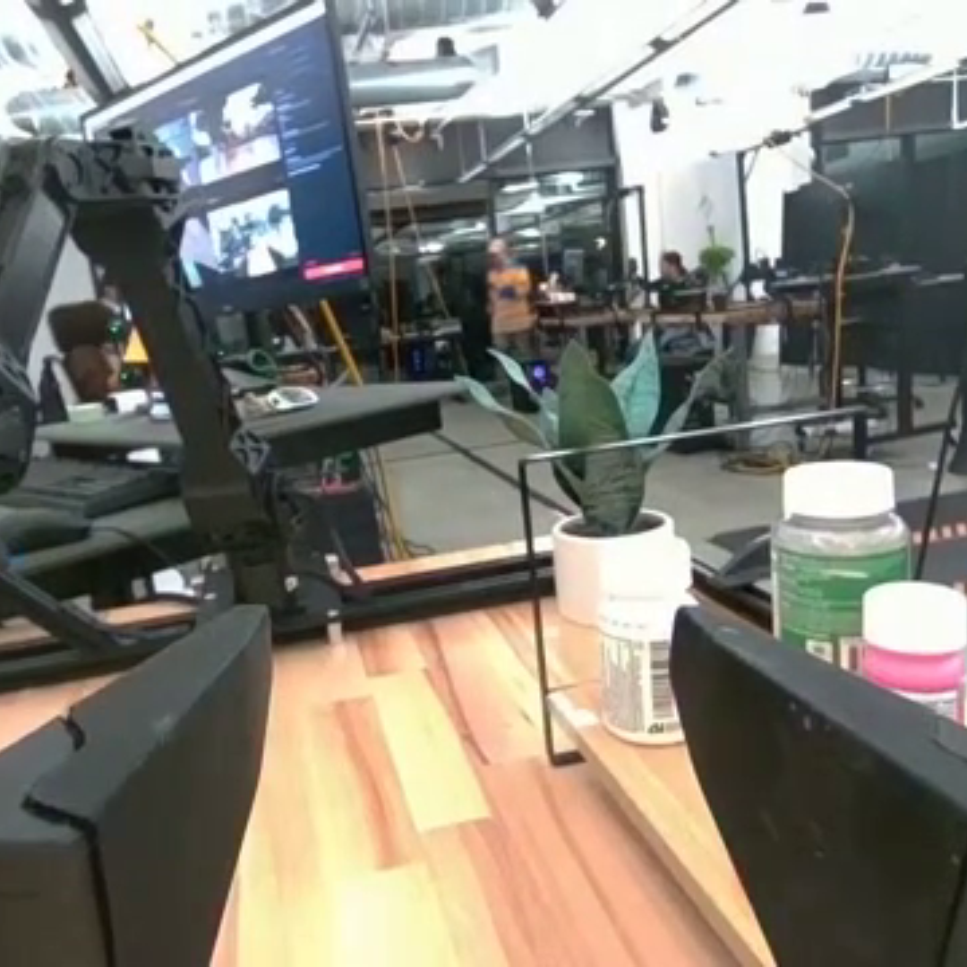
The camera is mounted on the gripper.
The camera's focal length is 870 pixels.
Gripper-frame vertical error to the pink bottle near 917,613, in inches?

4.5 inches down

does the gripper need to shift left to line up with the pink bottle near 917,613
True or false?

false

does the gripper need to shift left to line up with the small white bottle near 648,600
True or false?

false

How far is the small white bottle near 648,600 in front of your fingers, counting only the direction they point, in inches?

about 10.5 inches

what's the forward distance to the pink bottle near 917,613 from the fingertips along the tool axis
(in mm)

about 212 millimetres

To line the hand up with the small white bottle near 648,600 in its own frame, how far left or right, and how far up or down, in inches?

4.2 inches to the right; 5.4 inches down

